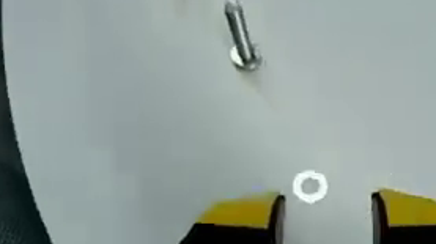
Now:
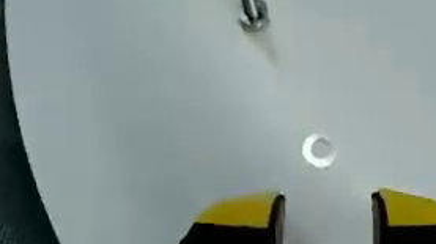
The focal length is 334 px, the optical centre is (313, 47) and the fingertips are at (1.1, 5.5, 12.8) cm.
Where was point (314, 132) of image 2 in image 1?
[306, 169]
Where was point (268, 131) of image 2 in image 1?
[262, 166]
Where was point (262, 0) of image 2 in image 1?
[255, 44]
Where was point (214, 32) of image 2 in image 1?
[208, 70]
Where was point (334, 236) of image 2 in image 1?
out of view
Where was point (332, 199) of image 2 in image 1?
[326, 218]
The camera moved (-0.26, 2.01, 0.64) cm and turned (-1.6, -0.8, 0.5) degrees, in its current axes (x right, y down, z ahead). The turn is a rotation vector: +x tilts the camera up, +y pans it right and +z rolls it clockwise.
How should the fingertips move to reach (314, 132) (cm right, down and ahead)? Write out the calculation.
Same point in image 1: (306, 169)
Lens distortion: too large to triangulate
Depth by eye: about 18.2 cm
Right of the camera = (x - centre x) * depth / focal length = (314 - 313) * 18.2 / 334 = 0.1 cm
Down from the camera = (y - centre y) * depth / focal length = (132 - 47) * 18.2 / 334 = 4.6 cm
From the fingertips = (right, down, depth) - fingertips = (0.1, 4.6, 18.2) - (1.1, 5.5, 12.8) = (-1.0, -0.9, 5.4) cm
Would the fingertips close on that exact spot? no
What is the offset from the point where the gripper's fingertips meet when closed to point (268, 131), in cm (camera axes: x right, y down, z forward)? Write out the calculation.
Same point in image 1: (262, 166)
Lens distortion: too large to triangulate
Depth by eye: about 18.2 cm
Right of the camera = (x - centre x) * depth / focal length = (268 - 313) * 18.2 / 334 = -2.5 cm
Down from the camera = (y - centre y) * depth / focal length = (131 - 47) * 18.2 / 334 = 4.6 cm
From the fingertips = (right, down, depth) - fingertips = (-2.5, 4.6, 18.2) - (1.1, 5.5, 12.8) = (-3.6, -0.9, 5.4) cm
Would the fingertips close on that exact spot? no
